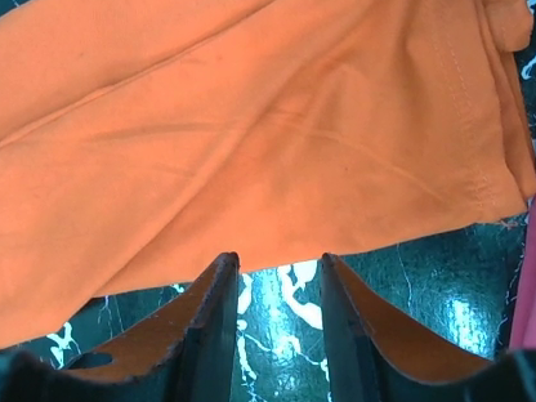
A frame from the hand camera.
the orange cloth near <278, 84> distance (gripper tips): 11 cm
